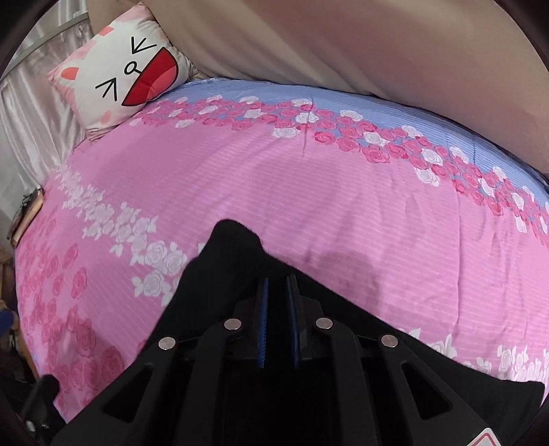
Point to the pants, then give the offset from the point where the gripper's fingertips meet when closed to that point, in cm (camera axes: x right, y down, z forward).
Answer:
(233,236), offset (-3.4, -3.2, 3.6)

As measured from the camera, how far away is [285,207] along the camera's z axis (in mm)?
189

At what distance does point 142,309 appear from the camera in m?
0.14

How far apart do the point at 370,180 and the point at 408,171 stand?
6.1cm

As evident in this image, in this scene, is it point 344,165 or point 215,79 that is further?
point 215,79

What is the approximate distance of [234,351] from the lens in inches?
2.62

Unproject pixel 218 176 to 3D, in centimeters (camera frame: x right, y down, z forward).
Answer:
(-6.2, -5.9, 22.3)

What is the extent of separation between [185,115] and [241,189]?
0.26m

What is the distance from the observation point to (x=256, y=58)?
33.3 centimetres

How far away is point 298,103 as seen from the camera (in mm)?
319

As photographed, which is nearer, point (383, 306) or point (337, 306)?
point (337, 306)

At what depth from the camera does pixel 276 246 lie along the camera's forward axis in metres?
0.17

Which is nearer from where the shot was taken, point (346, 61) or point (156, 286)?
point (156, 286)

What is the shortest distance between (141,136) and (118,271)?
0.29 m

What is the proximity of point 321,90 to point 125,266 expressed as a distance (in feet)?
1.41

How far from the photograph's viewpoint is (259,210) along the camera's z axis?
19.0 cm

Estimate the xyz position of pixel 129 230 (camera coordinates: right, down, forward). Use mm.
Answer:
(-157, 0, 191)

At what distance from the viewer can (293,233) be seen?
173 mm
